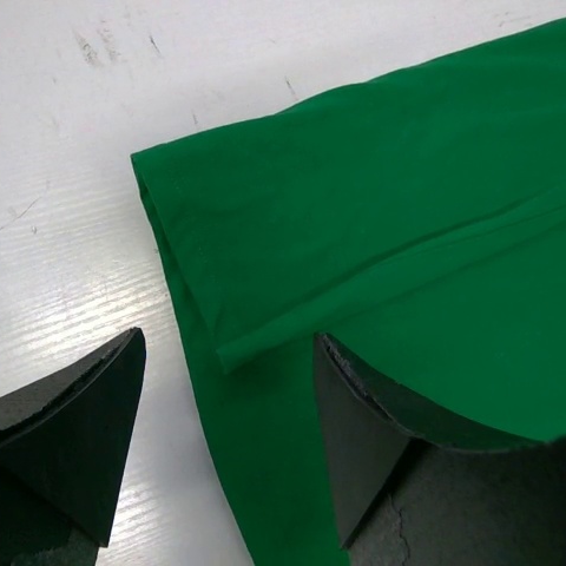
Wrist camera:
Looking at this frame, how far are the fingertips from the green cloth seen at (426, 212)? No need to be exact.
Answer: Approx. 19 centimetres.
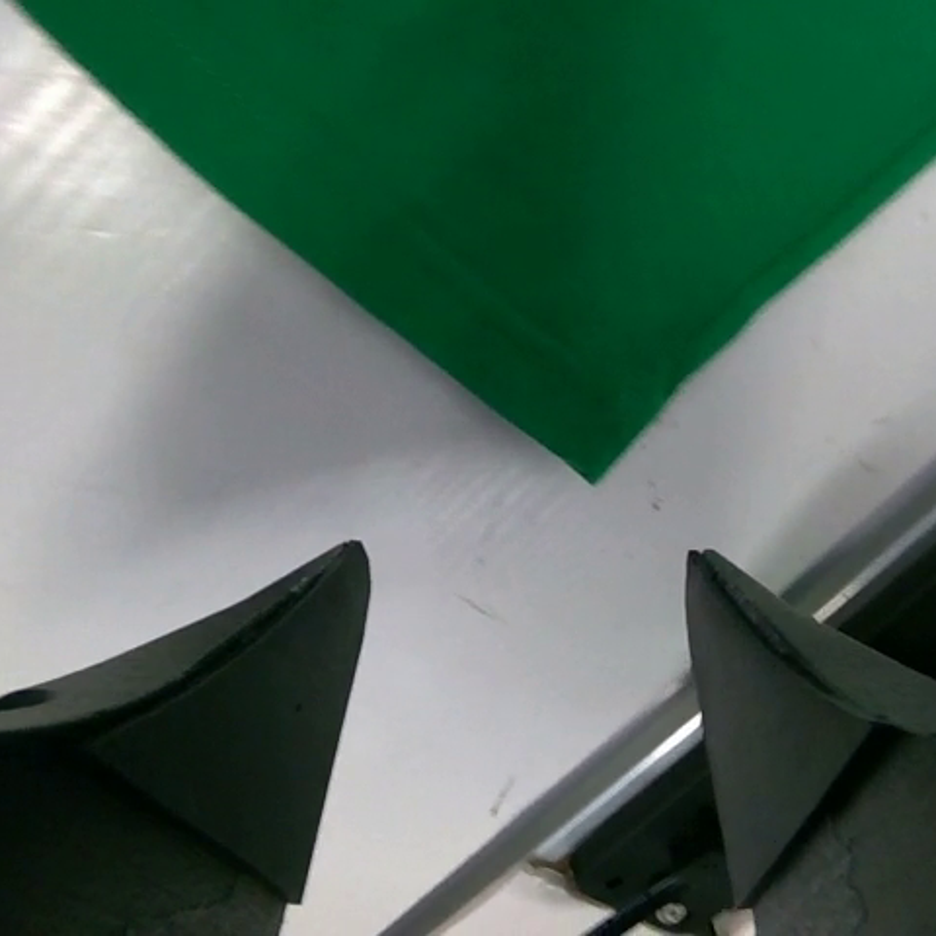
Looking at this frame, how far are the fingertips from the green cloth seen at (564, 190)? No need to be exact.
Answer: Approx. 8 centimetres.
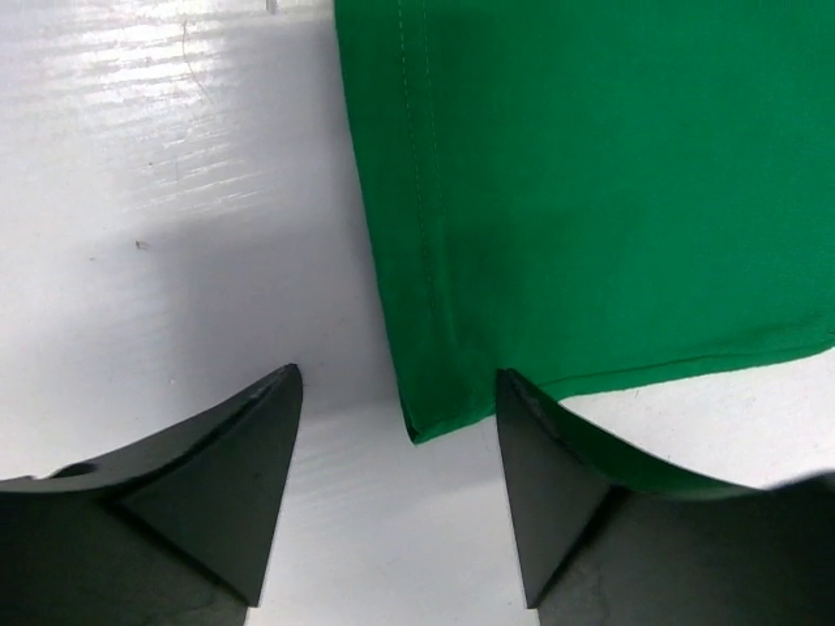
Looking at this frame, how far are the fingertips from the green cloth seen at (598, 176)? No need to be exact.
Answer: Approx. 8 centimetres.
